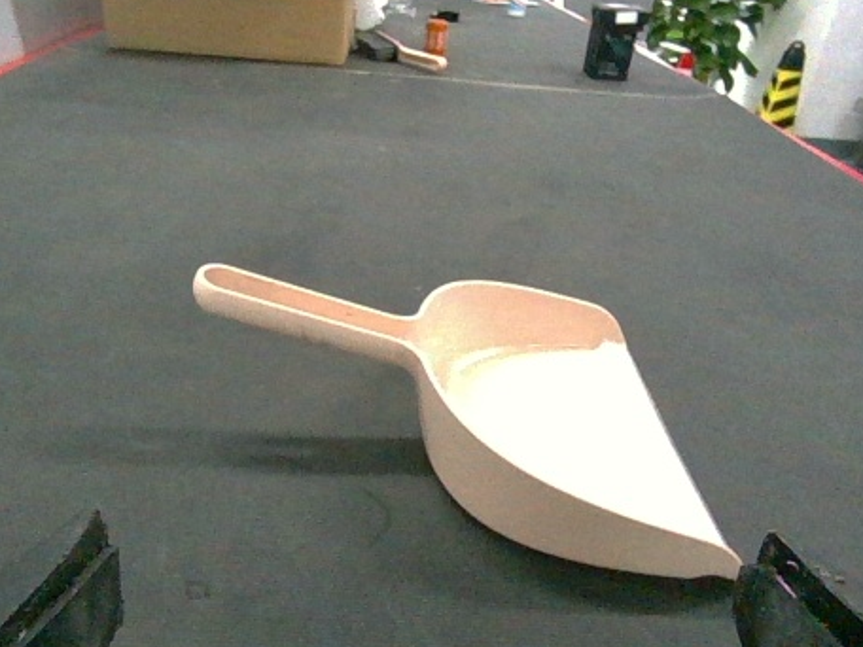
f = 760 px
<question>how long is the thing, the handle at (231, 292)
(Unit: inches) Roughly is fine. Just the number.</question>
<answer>5</answer>
